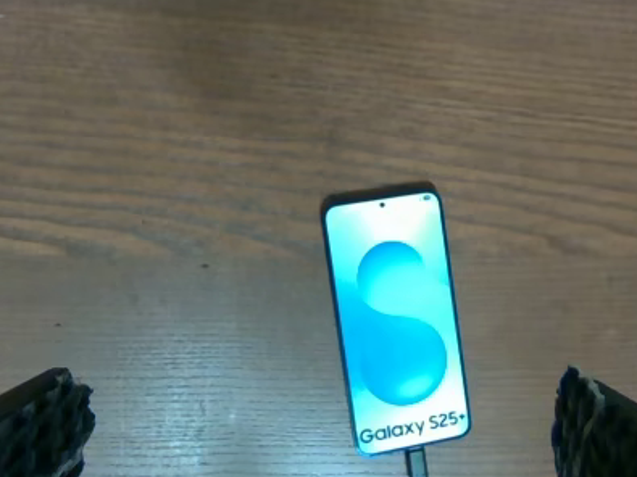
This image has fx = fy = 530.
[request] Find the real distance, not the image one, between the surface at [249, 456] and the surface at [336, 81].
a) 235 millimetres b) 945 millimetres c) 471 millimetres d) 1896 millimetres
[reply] a)
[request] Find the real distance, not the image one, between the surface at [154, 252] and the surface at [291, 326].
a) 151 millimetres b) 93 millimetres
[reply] b)
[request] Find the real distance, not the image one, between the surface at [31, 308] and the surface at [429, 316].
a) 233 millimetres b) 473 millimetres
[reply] a)
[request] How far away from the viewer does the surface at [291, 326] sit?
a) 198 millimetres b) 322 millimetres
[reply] b)
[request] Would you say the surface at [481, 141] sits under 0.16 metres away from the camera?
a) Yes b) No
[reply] b)
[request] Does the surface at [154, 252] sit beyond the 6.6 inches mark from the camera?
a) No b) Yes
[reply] b)
